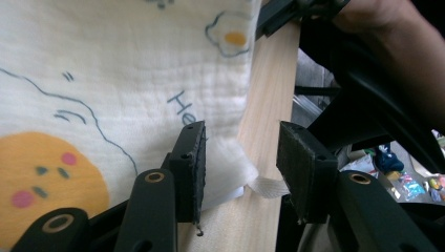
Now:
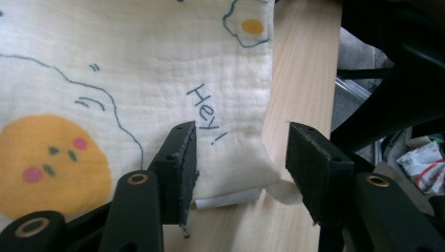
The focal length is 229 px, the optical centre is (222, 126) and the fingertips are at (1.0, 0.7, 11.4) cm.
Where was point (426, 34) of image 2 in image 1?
[366, 65]
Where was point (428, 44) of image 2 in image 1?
[368, 74]
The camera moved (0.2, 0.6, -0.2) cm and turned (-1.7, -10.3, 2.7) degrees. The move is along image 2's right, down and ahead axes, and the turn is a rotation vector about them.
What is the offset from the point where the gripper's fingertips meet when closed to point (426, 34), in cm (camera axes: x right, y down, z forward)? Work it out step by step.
Same point in image 1: (366, 65)
Lens distortion: small
Without the rotation = (366, 65) rotated by (1.7, 10.3, -2.7) degrees = (430, 39)
Shift in y = 39 - 34 = 5 px, too small to triangulate
Depth ~ 23.6 cm
Right of the camera ~ 21.3 cm
Down from the camera ~ -9.6 cm
From the fingertips = (right, down, depth) - fingertips = (21.3, -9.6, 23.6) - (1.0, 0.7, 11.4) = (20.3, -10.3, 12.2) cm
If I closed now, would that point be between the fingertips? no
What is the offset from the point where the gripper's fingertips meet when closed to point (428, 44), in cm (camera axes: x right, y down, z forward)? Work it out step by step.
Same point in image 1: (368, 74)
Lens distortion: small
Without the rotation = (368, 74) rotated by (1.7, 10.3, -2.7) degrees = (432, 49)
Shift in y = 49 - 44 = 5 px, too small to triangulate
Depth ~ 22.7 cm
Right of the camera ~ 20.7 cm
Down from the camera ~ -8.2 cm
From the fingertips = (right, down, depth) - fingertips = (20.7, -8.2, 22.7) - (1.0, 0.7, 11.4) = (19.7, -8.9, 11.3) cm
If I closed now, would that point be between the fingertips? no
